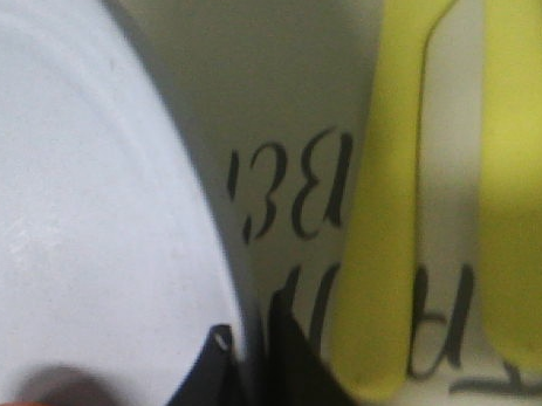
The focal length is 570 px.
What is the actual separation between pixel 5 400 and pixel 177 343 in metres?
0.077

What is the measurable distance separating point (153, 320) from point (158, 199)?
0.098ft

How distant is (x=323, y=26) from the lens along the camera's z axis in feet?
0.543

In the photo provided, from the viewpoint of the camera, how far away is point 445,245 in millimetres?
147

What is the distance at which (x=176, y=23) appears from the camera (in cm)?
19.6

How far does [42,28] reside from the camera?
13.3 centimetres

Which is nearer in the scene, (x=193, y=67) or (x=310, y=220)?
(x=310, y=220)

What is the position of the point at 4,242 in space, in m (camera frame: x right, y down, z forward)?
(-0.075, 0.011, 0.160)

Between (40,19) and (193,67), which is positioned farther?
(193,67)

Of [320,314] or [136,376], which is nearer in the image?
[136,376]

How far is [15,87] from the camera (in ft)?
0.474

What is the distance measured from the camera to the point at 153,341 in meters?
0.138

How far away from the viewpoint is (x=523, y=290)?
5.26 inches

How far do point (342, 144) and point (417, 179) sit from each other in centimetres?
2.4

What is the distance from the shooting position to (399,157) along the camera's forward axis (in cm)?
15.1

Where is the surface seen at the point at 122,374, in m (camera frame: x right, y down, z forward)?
(-0.038, 0.044, 0.145)

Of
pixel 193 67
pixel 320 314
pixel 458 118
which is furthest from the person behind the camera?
pixel 193 67

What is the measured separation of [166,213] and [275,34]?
0.074 metres

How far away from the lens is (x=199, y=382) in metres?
0.088

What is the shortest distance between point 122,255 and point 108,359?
0.030m

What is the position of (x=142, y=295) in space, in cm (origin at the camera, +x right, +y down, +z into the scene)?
(-3.1, 2.2, 13.7)

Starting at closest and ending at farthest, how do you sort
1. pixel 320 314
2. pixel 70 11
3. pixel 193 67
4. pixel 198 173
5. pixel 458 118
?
1. pixel 198 173
2. pixel 70 11
3. pixel 458 118
4. pixel 320 314
5. pixel 193 67

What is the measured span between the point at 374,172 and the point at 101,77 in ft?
0.240
